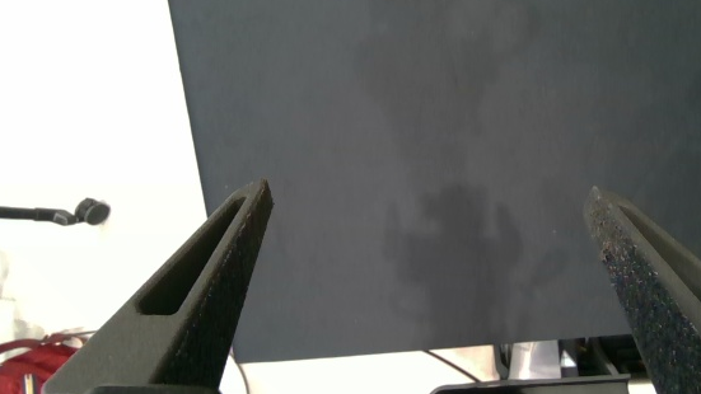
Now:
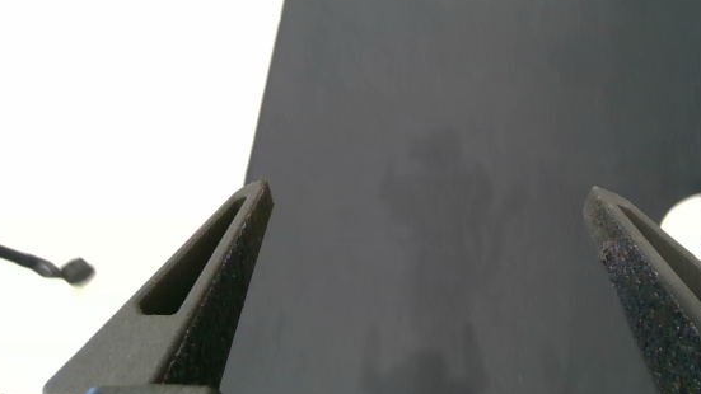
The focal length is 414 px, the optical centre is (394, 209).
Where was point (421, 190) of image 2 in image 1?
[395, 37]
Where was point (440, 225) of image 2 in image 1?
[429, 77]
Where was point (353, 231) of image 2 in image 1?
[327, 112]
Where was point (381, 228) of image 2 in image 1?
[358, 99]
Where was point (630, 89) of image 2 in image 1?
out of view
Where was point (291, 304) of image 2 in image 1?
[284, 212]
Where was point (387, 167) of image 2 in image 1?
[346, 18]
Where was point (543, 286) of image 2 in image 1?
[567, 122]
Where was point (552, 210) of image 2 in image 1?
[567, 20]
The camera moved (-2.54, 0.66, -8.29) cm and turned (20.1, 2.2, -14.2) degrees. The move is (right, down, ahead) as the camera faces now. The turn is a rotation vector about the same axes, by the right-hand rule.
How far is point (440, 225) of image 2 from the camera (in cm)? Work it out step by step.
Match in image 1: (429, 77)
Lens distortion: small
Corrected for the turn = (429, 77) rotated by (-20.1, -2.2, 14.2) degrees = (424, 235)
Disparity in x = 424 - 440 = -16 px
Pixels from centre = 424 - 394 = 30 px
Depth = (focal length · move right - pixels from centre · move ahead) / disparity = (414 · (-2.54) - 30 · (-8.29)) / (-16) = (-1051.56 - (-248.7)) / (-16) = -802.86 / (-16) = 50.2 cm
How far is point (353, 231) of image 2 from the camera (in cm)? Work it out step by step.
Match in image 1: (327, 112)
Lens distortion: small
Corrected for the turn = (327, 112) rotated by (-20.1, -2.2, 14.2) degrees = (320, 242)
Disparity in x = 320 - 353 = -33 px
Pixels from centre = 320 - 394 = -74 px
Depth = (focal length · move right - pixels from centre · move ahead) / disparity = (414 · (-2.54) - (-74) · (-8.29)) / (-33) = (-1051.56 - 613.46) / (-33) = -1665.02 / (-33) = 50.5 cm
